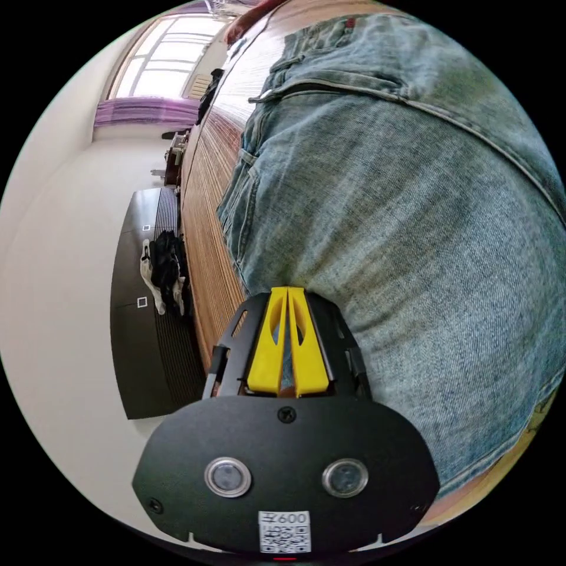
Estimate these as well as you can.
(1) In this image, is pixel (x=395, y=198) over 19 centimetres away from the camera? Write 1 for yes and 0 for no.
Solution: 0
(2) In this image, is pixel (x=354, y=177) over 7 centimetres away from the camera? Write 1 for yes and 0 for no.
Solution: 1
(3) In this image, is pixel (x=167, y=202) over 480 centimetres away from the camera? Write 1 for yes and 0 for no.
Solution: 0
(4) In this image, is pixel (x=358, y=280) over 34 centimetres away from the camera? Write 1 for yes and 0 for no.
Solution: 0
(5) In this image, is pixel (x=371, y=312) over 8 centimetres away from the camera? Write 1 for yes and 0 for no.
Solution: 1
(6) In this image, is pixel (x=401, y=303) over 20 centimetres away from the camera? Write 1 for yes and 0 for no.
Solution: 0
